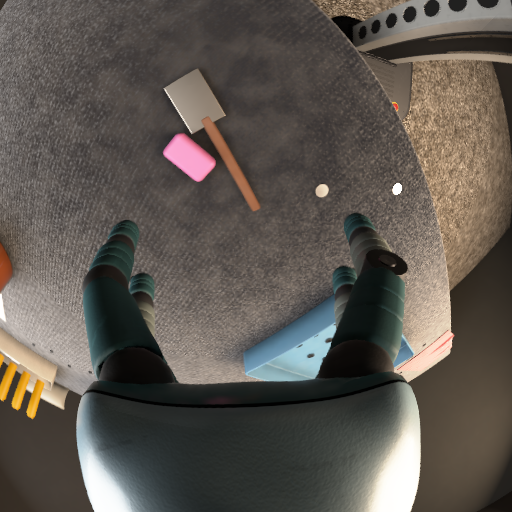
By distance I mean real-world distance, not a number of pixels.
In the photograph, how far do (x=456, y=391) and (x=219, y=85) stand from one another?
9.312ft

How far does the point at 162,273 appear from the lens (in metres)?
0.397

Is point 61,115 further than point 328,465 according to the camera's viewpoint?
Yes

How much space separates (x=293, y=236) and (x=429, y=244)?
0.368 metres

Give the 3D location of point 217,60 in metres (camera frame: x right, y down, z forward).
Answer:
(-0.050, -0.253, 0.208)

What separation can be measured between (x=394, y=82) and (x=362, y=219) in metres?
0.982

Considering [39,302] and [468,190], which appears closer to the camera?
[39,302]

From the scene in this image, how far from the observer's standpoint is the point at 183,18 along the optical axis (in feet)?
0.528

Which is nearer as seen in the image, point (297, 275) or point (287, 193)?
point (287, 193)

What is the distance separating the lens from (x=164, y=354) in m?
0.565

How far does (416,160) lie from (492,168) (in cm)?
203.7

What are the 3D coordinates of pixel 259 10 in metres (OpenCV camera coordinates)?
(0.005, -0.323, 0.165)

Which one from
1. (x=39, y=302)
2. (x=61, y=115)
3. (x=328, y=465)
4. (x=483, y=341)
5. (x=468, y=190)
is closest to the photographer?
(x=328, y=465)

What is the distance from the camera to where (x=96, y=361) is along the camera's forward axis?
0.039 meters

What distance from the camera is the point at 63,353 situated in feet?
1.839

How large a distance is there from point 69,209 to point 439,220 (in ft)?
6.754

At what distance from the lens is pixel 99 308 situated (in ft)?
0.168

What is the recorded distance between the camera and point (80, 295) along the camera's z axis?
407 millimetres

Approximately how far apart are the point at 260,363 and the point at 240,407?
0.540 metres

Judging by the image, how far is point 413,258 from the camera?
17.92 inches

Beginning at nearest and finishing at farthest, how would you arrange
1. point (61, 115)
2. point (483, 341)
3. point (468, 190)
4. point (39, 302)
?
point (61, 115), point (39, 302), point (468, 190), point (483, 341)

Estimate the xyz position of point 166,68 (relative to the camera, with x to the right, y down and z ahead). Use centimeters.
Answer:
(-11.8, -24.6, 20.4)

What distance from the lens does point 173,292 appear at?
16.82 inches
